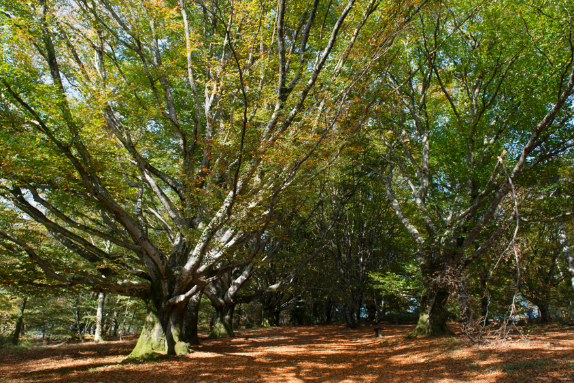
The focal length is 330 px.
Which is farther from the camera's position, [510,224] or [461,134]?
[461,134]

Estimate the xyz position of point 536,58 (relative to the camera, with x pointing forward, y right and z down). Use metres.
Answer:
(9.73, 7.21, -3.86)

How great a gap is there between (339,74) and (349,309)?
1419 cm

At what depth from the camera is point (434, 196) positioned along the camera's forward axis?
1246cm

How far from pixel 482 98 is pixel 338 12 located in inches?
221

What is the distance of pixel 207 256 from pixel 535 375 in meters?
6.79

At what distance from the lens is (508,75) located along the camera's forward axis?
10684 mm

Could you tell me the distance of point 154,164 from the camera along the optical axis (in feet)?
37.6

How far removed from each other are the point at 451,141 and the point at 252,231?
26.9ft

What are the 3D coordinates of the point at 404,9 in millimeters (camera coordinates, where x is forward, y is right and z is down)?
(6335, 2244, -3464)

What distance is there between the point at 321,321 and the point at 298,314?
8.28 feet

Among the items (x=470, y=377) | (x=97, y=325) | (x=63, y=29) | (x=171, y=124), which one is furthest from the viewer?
(x=97, y=325)

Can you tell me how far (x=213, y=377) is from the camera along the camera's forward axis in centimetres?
661

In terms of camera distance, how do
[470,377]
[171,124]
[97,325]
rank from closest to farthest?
[470,377] < [171,124] < [97,325]

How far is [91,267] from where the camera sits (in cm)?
1046

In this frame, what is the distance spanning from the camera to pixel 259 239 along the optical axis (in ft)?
26.5

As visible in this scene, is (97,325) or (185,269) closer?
(185,269)

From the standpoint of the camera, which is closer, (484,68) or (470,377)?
(470,377)

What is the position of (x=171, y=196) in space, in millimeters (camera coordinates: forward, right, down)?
(17073, -6050, 248)

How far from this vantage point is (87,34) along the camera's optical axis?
833cm

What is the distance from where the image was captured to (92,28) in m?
8.27

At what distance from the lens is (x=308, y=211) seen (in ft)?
54.1

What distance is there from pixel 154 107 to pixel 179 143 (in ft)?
6.41
